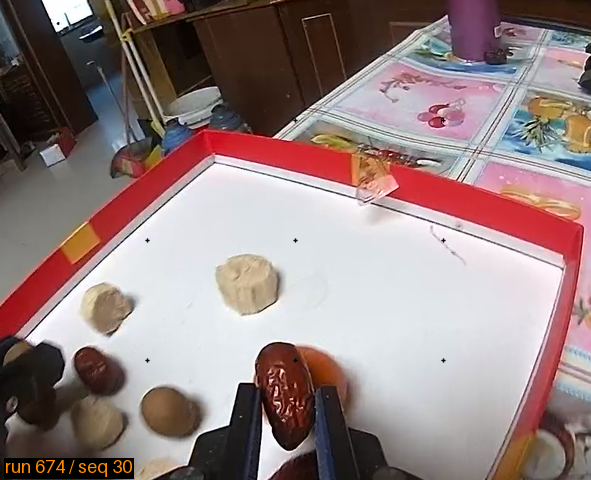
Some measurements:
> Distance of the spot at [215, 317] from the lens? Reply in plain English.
Close to 19.8 centimetres.
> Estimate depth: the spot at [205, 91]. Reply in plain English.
Its depth is about 178.7 centimetres.
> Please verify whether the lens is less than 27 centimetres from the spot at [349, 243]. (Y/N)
Y
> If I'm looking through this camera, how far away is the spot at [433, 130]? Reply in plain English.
Around 30.7 centimetres.
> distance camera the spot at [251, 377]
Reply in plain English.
Its depth is about 16.9 centimetres.
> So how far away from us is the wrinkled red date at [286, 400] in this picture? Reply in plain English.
11.1 centimetres, roughly.
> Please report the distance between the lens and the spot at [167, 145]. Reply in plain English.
Roughly 154.5 centimetres from the viewpoint.
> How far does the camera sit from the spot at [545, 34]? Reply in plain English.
It's 43.9 centimetres away.
